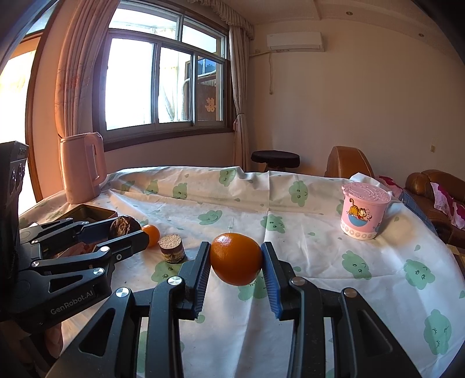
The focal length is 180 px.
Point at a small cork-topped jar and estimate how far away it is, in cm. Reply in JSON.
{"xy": [172, 249], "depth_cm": 22.2}
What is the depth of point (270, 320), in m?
0.15
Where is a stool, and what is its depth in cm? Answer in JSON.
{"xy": [275, 158], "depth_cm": 196.2}
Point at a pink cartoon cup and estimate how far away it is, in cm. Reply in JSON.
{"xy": [365, 214], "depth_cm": 24.5}
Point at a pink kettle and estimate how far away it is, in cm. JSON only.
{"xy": [83, 167], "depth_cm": 39.6}
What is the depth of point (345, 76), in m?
1.54
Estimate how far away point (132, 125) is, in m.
1.24
